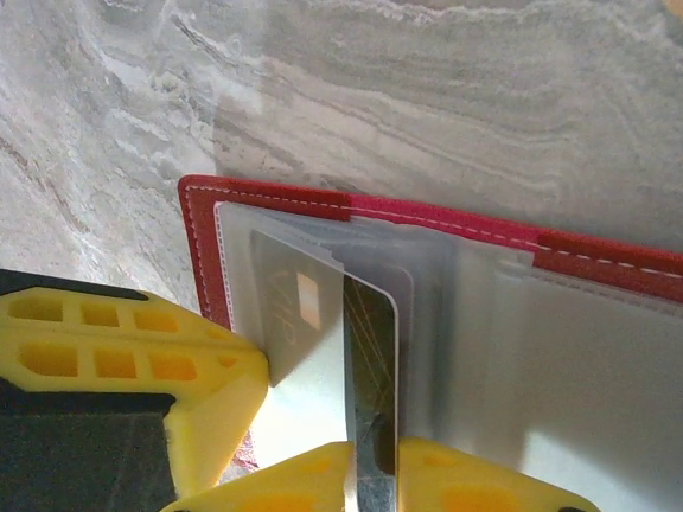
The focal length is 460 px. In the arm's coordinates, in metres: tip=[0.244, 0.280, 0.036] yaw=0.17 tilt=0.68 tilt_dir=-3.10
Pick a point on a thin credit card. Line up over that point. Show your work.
Thin credit card: at (330, 325)
Going straight down, the gripper lands at: (417, 421)
Offset right in the image: about -0.022 m
Offset up in the image: about 0.019 m
Image right, in the arm's axes = (cos(yaw), sin(yaw)) = (cos(0.17), sin(0.17)) = (0.986, 0.169)
Image up, in the arm's axes = (-sin(yaw), cos(yaw)) = (-0.169, 0.986)
Move = offset right * image right + offset up * image up = -0.022 * (0.986, 0.169) + 0.019 * (-0.169, 0.986) = (-0.025, 0.015) m
Target = tip + move = (0.244, 0.280) + (-0.025, 0.015) = (0.219, 0.295) m
Length of the move = sqrt((-0.025)^2 + 0.015^2) = 0.029 m
Lined up already (within 0.02 m)? 0.029 >= 0.02, so no
